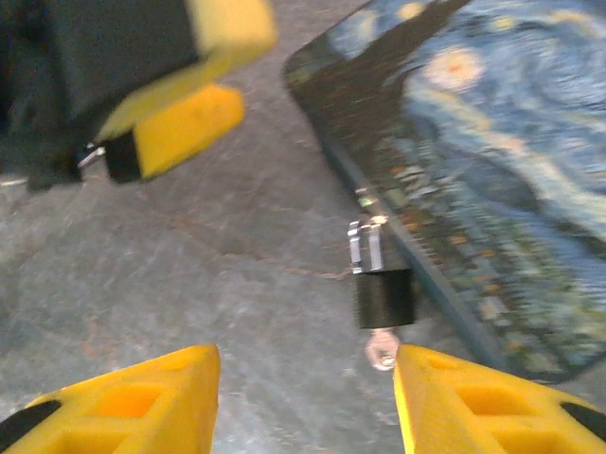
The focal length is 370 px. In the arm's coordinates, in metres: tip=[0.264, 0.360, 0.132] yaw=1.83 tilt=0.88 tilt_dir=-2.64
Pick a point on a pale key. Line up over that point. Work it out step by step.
Pale key: pixel (382, 352)
Where the gripper would land: (367, 369)
Offset right in the picture ≈ 0.008 m
Offset up in the picture ≈ 0.008 m
Picture right, in the arm's axes = (cos(yaw), sin(yaw)) = (cos(1.83), sin(1.83)) = (-0.256, 0.967)
Picture up, in the arm's axes = (-sin(yaw), cos(yaw)) = (-0.967, -0.256)
Move = offset right × picture right + offset up × picture up = 0.008 × (-0.256, 0.967) + 0.008 × (-0.967, -0.256) = (-0.010, 0.006) m
New position = tip + move = (0.264, 0.360) + (-0.010, 0.006) = (0.254, 0.366) m
Length of the move = √((-0.010)² + 0.006²) = 0.012 m
Lined up to begin with (within 0.02 m)? 0.012 < 0.02, so yes
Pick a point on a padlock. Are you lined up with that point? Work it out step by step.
Padlock: pixel (383, 295)
Where the gripper would land: (367, 369)
Offset right in the picture ≈ 0.013 m
Offset up in the picture ≈ 0.034 m
Picture right, in the arm's axes = (cos(yaw), sin(yaw)) = (cos(1.83), sin(1.83)) = (-0.256, 0.967)
Picture up, in the arm's axes = (-sin(yaw), cos(yaw)) = (-0.967, -0.256)
Move = offset right × picture right + offset up × picture up = 0.013 × (-0.256, 0.967) + 0.034 × (-0.967, -0.256) = (-0.036, 0.004) m
New position = tip + move = (0.264, 0.360) + (-0.036, 0.004) = (0.228, 0.364) m
Length of the move = √((-0.036)² + 0.004²) = 0.036 m
Lined up (within 0.02 m)? 0.036 ≥ 0.02, so no
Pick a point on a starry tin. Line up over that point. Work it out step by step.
Starry tin: pixel (492, 123)
Where the gripper would land: (367, 369)
Offset right in the picture ≈ 0.064 m
Offset up in the picture ≈ 0.086 m
Picture right, in the arm's axes = (cos(yaw), sin(yaw)) = (cos(1.83), sin(1.83)) = (-0.256, 0.967)
Picture up, in the arm's axes = (-sin(yaw), cos(yaw)) = (-0.967, -0.256)
Move = offset right × picture right + offset up × picture up = 0.064 × (-0.256, 0.967) + 0.086 × (-0.967, -0.256) = (-0.100, 0.040) m
New position = tip + move = (0.264, 0.360) + (-0.100, 0.040) = (0.164, 0.400) m
Length of the move = √((-0.100)² + 0.040²) = 0.108 m
Lined up to begin with (within 0.02 m)? 0.108 ≥ 0.02, so no
